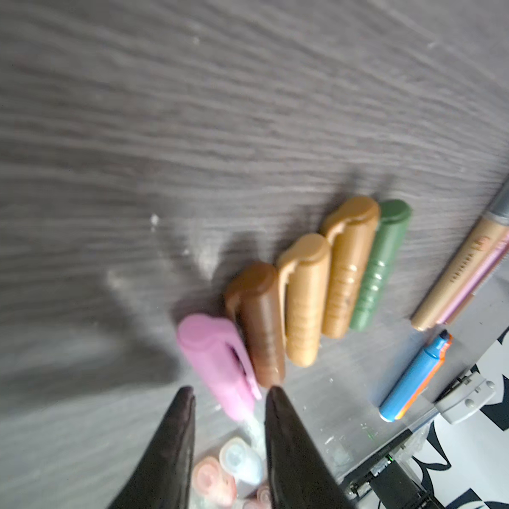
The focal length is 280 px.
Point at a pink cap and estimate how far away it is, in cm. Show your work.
Pixel: (211, 343)
Edges: (201, 378), (244, 347)
Size in pixels = √((244 − 201)² + (378 − 347)²) = 53 px
True size ≈ 1.6 cm
Distance = focal length × true size ÷ size in pixels = 280 × 1.6 ÷ 53 = 8.5 cm
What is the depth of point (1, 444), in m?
0.076
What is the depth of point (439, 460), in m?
0.715
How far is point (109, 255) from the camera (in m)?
0.063
